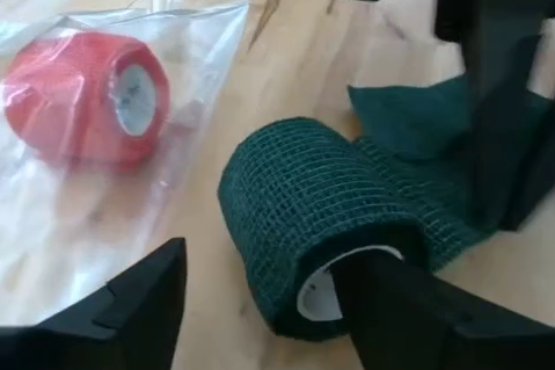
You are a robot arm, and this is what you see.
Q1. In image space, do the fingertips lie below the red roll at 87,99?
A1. Yes.

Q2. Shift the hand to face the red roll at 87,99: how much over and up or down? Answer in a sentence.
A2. Adjust 0.06 metres left and 0.04 metres up.

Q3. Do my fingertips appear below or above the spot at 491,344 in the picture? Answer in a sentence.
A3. In the picture, the fingertips are above the spot at 491,344.

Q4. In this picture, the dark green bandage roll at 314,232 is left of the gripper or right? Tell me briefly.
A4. From what I can see, right.

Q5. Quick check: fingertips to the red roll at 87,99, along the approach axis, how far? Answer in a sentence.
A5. The red roll at 87,99 is 0.06 metres ahead.

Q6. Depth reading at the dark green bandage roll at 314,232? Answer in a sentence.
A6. The dark green bandage roll at 314,232 sits about 0.09 metres away.

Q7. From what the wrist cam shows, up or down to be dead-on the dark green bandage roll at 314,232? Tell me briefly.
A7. Up from the camera's view.

